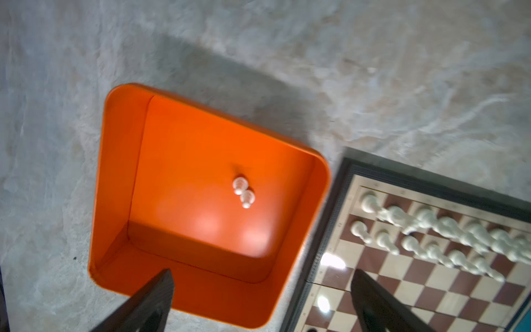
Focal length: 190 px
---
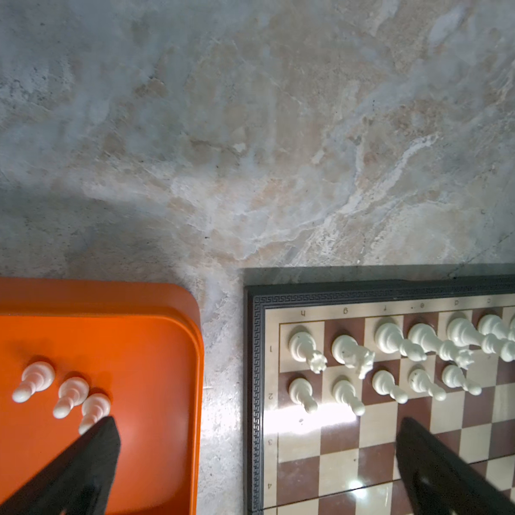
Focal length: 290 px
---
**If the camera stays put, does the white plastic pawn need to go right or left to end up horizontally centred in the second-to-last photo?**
left

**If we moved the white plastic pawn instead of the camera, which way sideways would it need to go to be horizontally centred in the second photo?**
right

